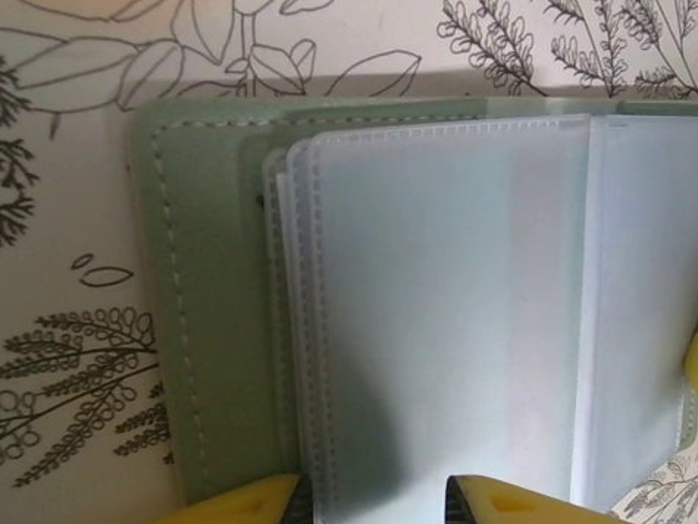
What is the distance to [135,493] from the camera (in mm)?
82

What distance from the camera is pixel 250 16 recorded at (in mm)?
80

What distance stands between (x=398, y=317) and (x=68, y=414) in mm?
50

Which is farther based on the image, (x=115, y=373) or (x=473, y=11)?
(x=473, y=11)

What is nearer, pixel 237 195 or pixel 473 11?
pixel 237 195

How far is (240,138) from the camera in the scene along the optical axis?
0.080m

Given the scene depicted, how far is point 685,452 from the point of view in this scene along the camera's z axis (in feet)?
0.599

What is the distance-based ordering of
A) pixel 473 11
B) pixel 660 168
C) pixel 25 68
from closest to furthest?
pixel 25 68 < pixel 473 11 < pixel 660 168

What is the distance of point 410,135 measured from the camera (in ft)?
0.292

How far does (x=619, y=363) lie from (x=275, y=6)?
11.0 cm

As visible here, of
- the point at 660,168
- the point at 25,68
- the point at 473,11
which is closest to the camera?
the point at 25,68

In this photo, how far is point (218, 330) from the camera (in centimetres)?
8.2

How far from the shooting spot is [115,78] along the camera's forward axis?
0.072m

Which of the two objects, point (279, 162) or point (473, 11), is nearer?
point (279, 162)

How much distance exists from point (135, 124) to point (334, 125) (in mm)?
28

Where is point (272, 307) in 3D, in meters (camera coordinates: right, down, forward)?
(-0.011, 0.007, 0.085)

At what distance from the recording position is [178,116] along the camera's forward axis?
77 mm

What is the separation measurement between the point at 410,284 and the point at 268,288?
2.3 cm

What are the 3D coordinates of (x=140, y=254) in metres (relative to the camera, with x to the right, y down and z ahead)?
(-0.028, -0.001, 0.077)

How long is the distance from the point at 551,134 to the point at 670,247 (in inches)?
2.28

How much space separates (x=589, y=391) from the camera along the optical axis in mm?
129

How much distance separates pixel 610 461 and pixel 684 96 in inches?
3.76

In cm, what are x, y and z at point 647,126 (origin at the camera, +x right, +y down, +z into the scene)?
(6.5, -3.0, 12.4)
